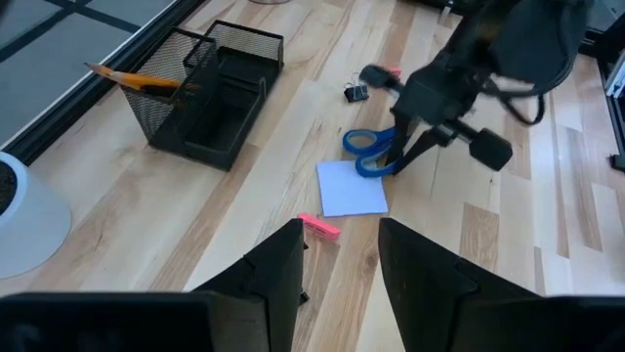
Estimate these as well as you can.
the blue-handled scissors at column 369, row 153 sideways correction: 5.9 cm to the right.
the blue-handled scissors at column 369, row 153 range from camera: 40.5 cm.
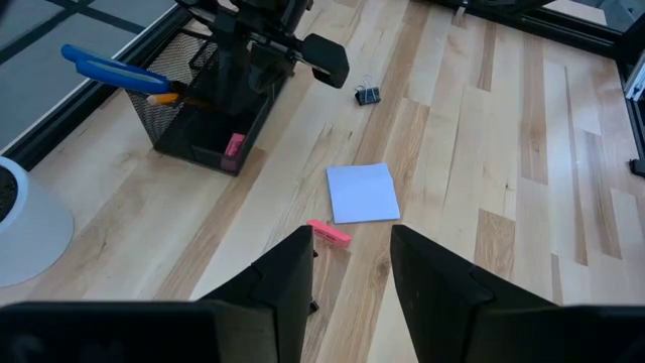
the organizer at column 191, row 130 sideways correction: 16.9 cm to the left.
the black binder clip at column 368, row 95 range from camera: 46.5 cm.
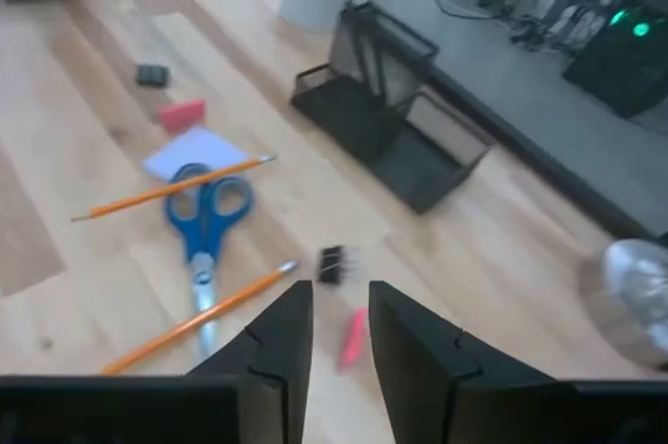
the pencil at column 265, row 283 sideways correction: 4.2 cm to the left.
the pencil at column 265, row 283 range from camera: 33.2 cm.
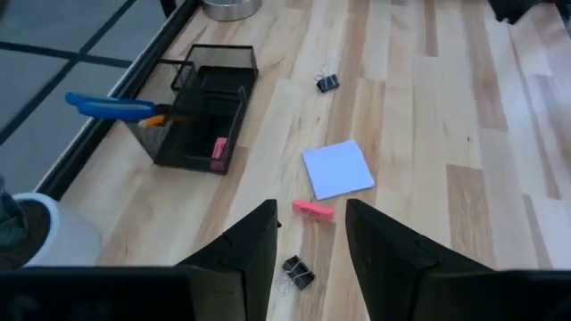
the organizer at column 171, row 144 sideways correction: 16.2 cm to the left.
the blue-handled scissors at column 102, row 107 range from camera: 26.6 cm.
